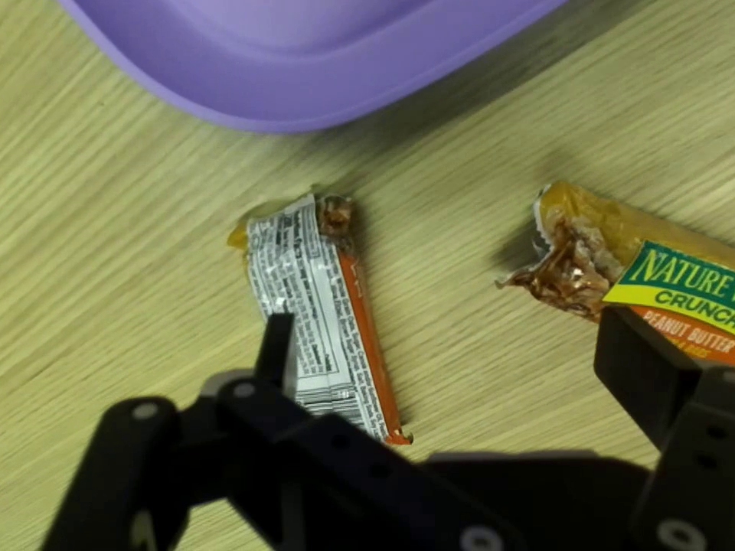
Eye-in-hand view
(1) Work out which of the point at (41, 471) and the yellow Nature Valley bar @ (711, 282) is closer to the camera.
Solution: yellow Nature Valley bar @ (711, 282)
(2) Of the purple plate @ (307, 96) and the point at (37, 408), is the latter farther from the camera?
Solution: Yep.
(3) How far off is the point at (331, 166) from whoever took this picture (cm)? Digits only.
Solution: 20.4
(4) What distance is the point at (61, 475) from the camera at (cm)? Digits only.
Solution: 29.9
